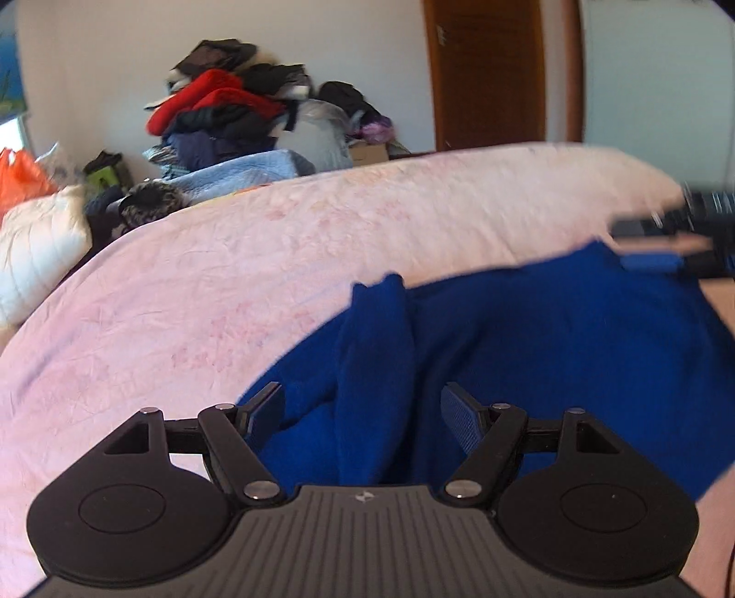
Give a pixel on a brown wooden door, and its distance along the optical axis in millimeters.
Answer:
[487,74], 1901 millimeters

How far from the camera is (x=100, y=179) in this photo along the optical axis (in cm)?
171.5

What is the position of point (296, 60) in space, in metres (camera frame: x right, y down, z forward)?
(-0.432, -1.591, 1.793)

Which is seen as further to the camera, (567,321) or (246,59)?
(246,59)

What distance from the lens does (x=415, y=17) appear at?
5.474 ft

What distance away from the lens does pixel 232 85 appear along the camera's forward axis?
1349 millimetres

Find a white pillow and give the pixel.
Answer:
(37,249)

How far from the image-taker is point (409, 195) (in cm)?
49.0

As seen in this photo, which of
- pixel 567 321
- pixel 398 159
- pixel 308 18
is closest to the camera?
pixel 567 321

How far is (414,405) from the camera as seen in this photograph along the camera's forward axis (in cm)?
19.4

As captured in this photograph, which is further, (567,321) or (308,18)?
(308,18)

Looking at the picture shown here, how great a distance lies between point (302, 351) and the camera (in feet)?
0.855

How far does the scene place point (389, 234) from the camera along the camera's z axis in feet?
1.333

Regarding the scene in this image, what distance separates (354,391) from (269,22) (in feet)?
7.906

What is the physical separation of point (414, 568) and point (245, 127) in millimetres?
1731

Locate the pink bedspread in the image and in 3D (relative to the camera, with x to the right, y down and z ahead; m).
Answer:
(230, 276), at (-0.156, -0.033, 0.383)

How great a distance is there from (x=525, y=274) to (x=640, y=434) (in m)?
0.182

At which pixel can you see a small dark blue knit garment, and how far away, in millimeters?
(528, 350), 226 millimeters

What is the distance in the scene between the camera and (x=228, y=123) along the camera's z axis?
1368 millimetres

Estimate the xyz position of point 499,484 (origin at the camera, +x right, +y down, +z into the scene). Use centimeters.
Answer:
(2.9, 3.8, 6.2)

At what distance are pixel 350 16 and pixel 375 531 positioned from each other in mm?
2479
